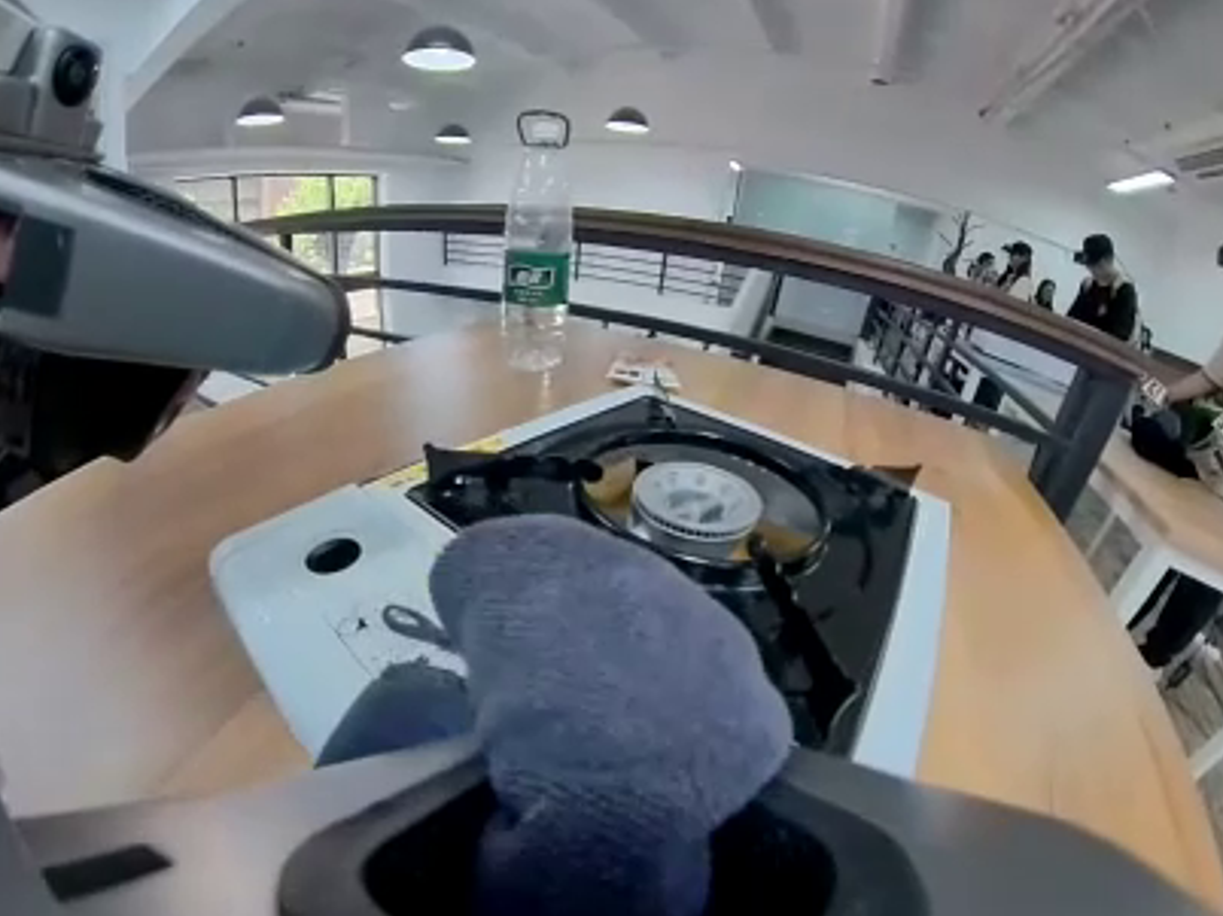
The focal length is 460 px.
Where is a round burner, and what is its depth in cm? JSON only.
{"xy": [704, 497], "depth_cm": 24.5}
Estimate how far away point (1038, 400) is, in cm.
104.8
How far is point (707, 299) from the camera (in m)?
5.383
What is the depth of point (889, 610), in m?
0.172
